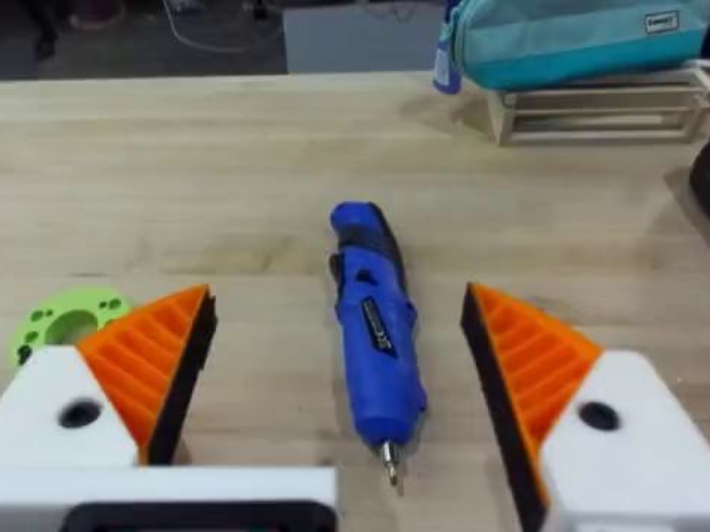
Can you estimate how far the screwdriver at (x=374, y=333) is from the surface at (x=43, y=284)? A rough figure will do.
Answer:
The estimated distance from the screwdriver at (x=374, y=333) to the surface at (x=43, y=284) is 29 centimeters.
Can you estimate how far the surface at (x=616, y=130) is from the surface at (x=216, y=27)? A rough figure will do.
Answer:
The estimated distance from the surface at (x=616, y=130) to the surface at (x=216, y=27) is 260 centimeters.
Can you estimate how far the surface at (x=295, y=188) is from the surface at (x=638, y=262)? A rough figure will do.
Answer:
The estimated distance from the surface at (x=295, y=188) to the surface at (x=638, y=262) is 30 centimeters.
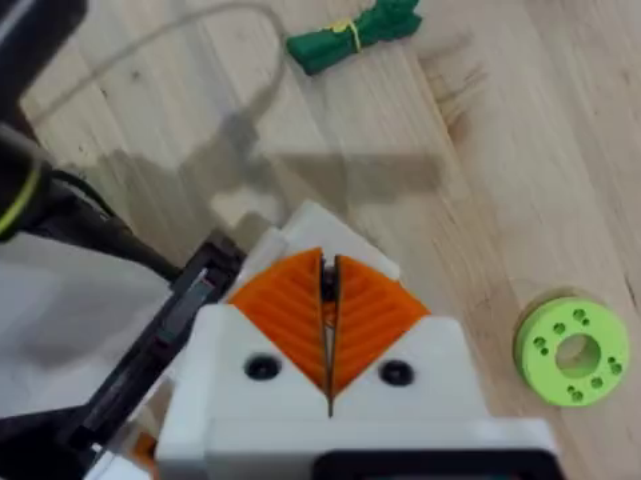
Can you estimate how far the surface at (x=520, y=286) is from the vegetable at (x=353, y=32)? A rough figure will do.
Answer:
The estimated distance from the surface at (x=520, y=286) to the vegetable at (x=353, y=32) is 24 centimeters.
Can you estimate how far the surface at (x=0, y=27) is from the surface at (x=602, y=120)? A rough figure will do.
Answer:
The estimated distance from the surface at (x=0, y=27) to the surface at (x=602, y=120) is 42 centimeters.
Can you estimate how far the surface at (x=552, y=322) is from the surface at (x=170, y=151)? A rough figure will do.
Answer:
The estimated distance from the surface at (x=552, y=322) to the surface at (x=170, y=151) is 33 centimeters.
